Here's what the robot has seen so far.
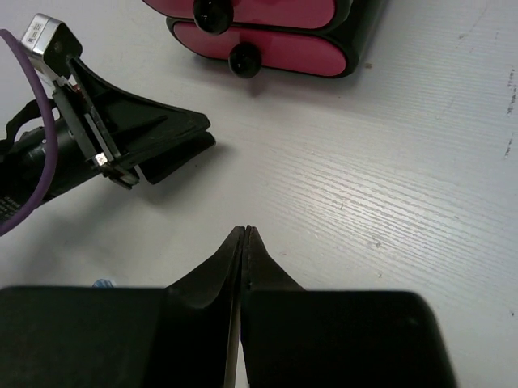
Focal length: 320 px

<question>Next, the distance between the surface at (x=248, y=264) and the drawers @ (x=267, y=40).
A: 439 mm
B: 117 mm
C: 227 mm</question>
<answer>C: 227 mm</answer>
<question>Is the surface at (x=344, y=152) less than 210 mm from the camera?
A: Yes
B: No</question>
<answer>B: No</answer>
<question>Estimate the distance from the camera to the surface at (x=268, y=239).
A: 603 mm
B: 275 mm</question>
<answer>B: 275 mm</answer>
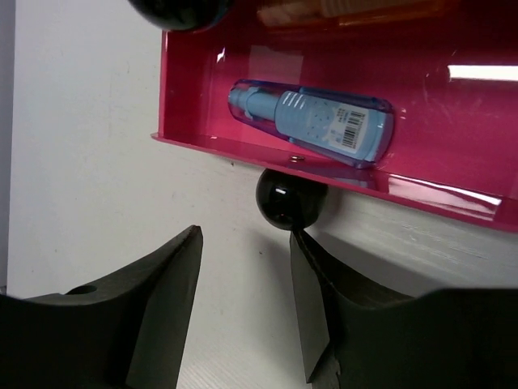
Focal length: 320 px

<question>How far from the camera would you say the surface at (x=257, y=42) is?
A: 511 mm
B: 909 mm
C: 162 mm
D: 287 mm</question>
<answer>C: 162 mm</answer>
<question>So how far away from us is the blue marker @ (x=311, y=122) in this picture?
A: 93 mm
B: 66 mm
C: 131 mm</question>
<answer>C: 131 mm</answer>
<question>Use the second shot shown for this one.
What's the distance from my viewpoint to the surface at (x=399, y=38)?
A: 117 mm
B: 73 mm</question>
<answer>A: 117 mm</answer>
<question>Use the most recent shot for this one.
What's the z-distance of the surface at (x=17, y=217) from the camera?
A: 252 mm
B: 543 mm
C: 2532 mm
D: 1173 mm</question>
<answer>B: 543 mm</answer>
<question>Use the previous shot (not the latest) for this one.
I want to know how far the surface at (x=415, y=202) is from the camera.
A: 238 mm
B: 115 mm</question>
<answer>A: 238 mm</answer>
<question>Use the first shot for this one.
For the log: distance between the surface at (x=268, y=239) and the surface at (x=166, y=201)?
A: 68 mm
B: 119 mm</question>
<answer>B: 119 mm</answer>
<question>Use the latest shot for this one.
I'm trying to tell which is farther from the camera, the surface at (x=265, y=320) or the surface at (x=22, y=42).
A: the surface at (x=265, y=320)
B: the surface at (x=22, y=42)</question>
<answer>B: the surface at (x=22, y=42)</answer>
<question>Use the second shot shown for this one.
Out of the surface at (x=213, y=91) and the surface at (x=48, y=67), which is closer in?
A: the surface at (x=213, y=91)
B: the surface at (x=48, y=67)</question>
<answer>A: the surface at (x=213, y=91)</answer>
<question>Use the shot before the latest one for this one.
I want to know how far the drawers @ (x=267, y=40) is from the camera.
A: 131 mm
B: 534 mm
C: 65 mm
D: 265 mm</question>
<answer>D: 265 mm</answer>
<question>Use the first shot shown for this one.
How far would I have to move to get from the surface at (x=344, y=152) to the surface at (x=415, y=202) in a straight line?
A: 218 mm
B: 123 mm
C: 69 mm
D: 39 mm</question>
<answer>C: 69 mm</answer>
